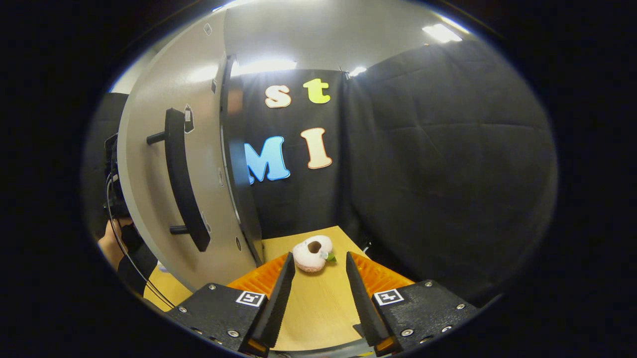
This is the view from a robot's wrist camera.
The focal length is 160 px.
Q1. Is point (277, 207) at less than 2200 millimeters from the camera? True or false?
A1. True

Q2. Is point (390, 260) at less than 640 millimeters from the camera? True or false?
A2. False

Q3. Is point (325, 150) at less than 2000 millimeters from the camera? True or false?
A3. True

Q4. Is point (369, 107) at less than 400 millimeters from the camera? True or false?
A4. False

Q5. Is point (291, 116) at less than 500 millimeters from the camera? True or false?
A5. False

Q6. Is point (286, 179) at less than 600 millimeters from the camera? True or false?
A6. False

